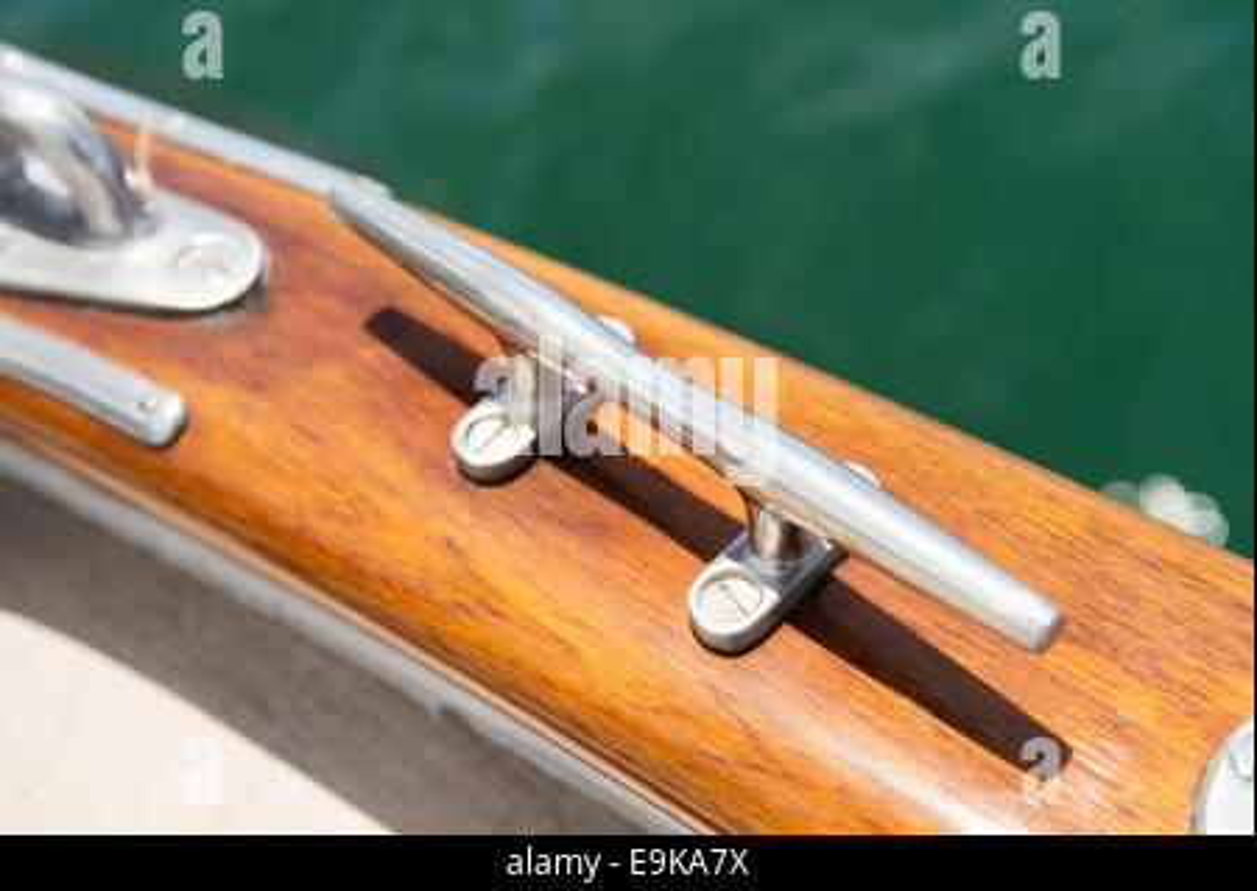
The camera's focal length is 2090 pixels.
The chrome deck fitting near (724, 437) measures 2 inches across.
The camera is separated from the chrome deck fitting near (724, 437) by 21 inches.
